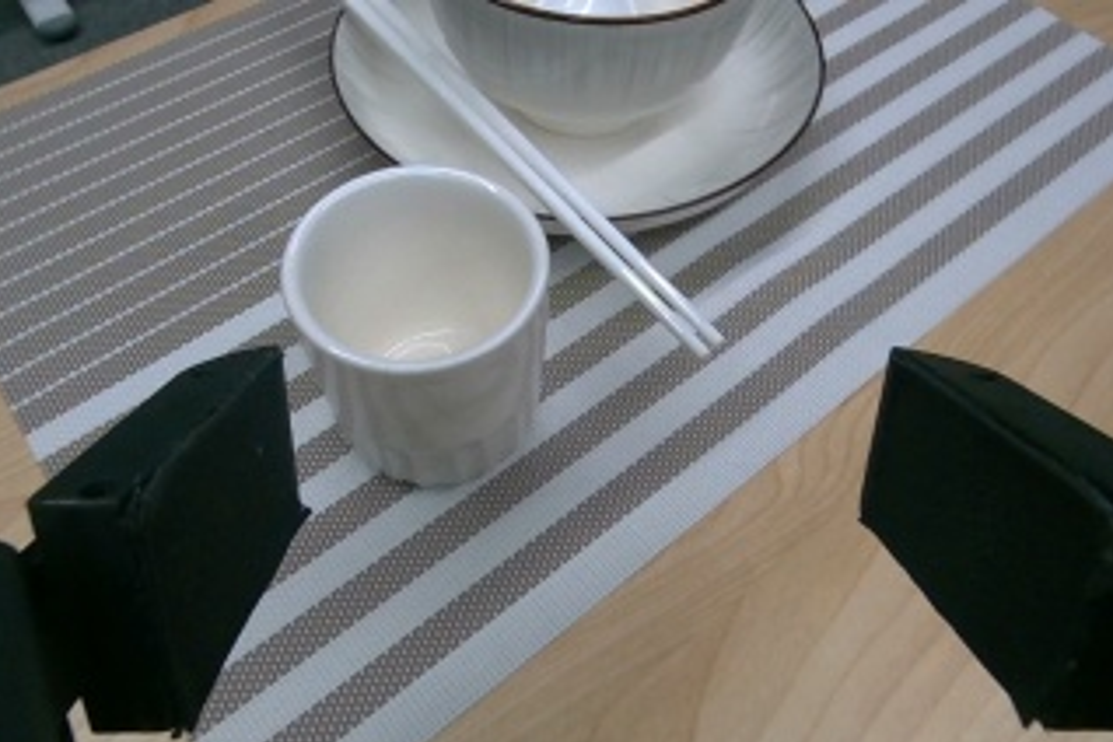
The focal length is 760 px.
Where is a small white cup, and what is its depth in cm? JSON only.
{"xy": [418, 316], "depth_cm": 24.2}
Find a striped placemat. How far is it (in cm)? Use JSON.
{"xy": [110, 194], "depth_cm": 28.6}
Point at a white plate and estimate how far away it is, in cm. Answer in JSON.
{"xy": [740, 131], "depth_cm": 28.8}
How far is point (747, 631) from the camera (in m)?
0.21
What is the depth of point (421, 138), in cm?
28.4
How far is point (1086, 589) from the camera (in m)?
0.07
